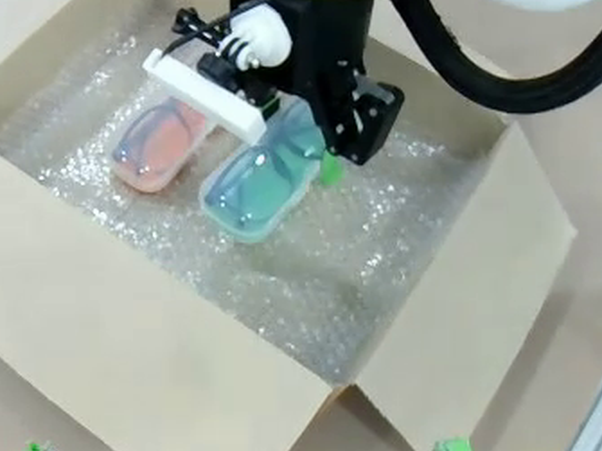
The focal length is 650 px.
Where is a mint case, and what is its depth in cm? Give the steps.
Position in the image: (256, 184)
Endpoints: (244, 148), (300, 198)
Span in pixels = √((300 - 244)² + (198 - 148)²) = 75 px
Actual span ≈ 5.6 cm
Depth = focal length · actual span / span in pixels = 650 · 5.6 / 75 = 48.5 cm
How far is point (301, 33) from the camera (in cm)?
34.3
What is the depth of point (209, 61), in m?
0.346
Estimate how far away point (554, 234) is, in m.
0.481
